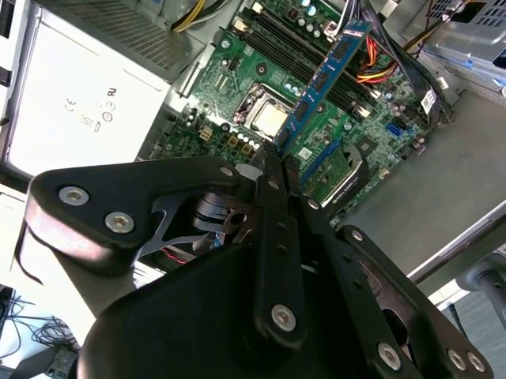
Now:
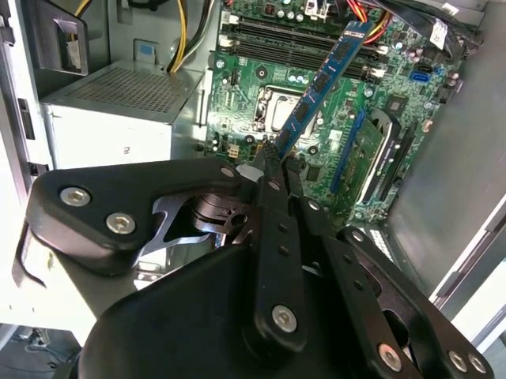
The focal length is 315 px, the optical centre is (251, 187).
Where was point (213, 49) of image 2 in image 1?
[224, 27]
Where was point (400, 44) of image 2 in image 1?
[389, 95]
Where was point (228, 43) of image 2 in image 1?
[242, 28]
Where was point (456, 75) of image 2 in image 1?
[422, 140]
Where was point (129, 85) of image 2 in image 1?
[130, 25]
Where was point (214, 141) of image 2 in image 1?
[190, 117]
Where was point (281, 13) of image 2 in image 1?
[301, 22]
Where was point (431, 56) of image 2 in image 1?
[410, 116]
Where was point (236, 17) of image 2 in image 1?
[260, 6]
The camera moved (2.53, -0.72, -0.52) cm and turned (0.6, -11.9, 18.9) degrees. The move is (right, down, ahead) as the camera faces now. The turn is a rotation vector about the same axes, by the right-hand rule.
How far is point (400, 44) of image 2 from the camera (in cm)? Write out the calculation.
In image 1: (389, 95)
Lens distortion: small
Without the rotation = (389, 95) rotated by (-0.6, 11.9, -18.9) degrees = (431, 33)
Shift in x = 431 - 400 = 31 px
Pixels from centre = 431 - 251 = 180 px
Depth = (focal length × move right - pixels from centre × move ahead) / shift = (315 × 2.53 - 180 × (-0.52)) / 31 = (796.95 - (-93.6)) / 31 = 890.55 / 31 = 28.7 cm
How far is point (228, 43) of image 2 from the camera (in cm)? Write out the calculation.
In image 1: (242, 28)
Lens distortion: small
Without the rotation = (242, 28) rotated by (-0.6, 11.9, -18.9) degrees = (256, 33)
Shift in x = 256 - 228 = 28 px
Pixels from centre = 256 - 251 = 5 px
Depth = (focal length × move right - pixels from centre × move ahead) / shift = (315 × 2.53 - 5 × (-0.52)) / 28 = (796.95 - (-2.6)) / 28 = 799.55 / 28 = 28.6 cm
